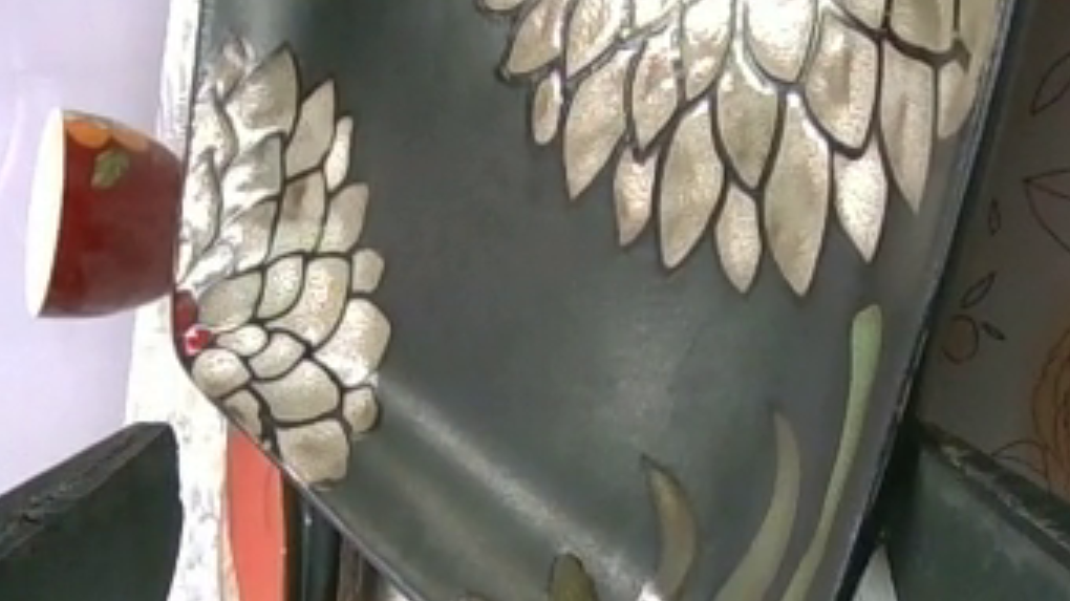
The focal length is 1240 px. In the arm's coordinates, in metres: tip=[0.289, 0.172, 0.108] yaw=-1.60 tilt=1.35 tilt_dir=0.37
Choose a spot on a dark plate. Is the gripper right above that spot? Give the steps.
Dark plate: at (574, 108)
Spot straight below the gripper: (759, 468)
Error right in the picture ≈ -0.028 m
Error up in the picture ≈ 0.059 m
Picture right, in the arm's axes = (cos(yaw), sin(yaw)) = (cos(-1.60), sin(-1.60)) = (-0.029, -1.000)
Picture up, in the arm's axes = (-sin(yaw), cos(yaw)) = (1.000, -0.029)
Move = error right × picture right + error up × picture up = -0.028 × (-0.029, -1.000) + 0.059 × (1.000, -0.029) = (0.060, 0.026) m
Target = tip + move = (0.289, 0.172) + (0.060, 0.026) = (0.349, 0.198) m
Distance to move = √(0.060² + 0.026²) = 0.065 m
Lined up (within 0.02 m)? 0.065 ≥ 0.02, so no
